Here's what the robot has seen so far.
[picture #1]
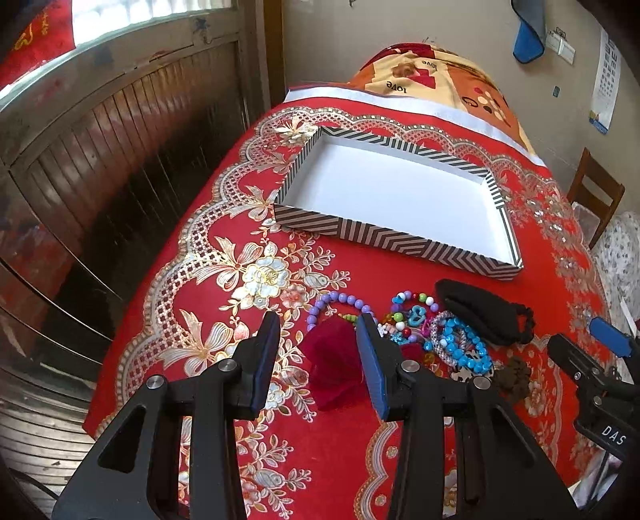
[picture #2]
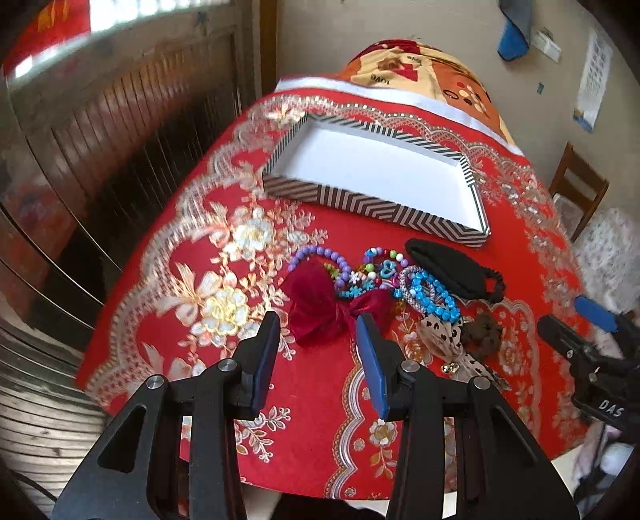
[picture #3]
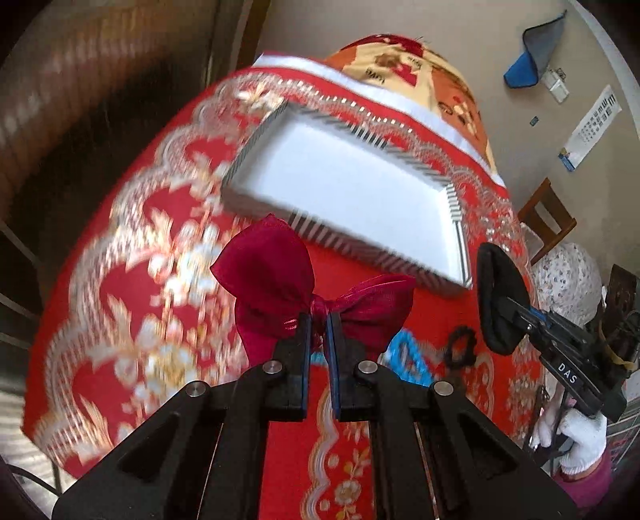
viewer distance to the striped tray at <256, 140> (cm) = 28.3
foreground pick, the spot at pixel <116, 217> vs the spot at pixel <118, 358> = spot at pixel <118, 358>
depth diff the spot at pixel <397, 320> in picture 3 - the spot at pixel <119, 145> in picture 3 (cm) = -16.6
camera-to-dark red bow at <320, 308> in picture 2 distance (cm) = 22.6
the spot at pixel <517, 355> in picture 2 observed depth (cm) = 22.5
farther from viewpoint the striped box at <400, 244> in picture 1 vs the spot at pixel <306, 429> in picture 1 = striped box at <400, 244> in picture 1
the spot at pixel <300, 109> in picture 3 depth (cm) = 34.5
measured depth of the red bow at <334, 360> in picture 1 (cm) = 19.2
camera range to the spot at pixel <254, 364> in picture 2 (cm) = 8.1
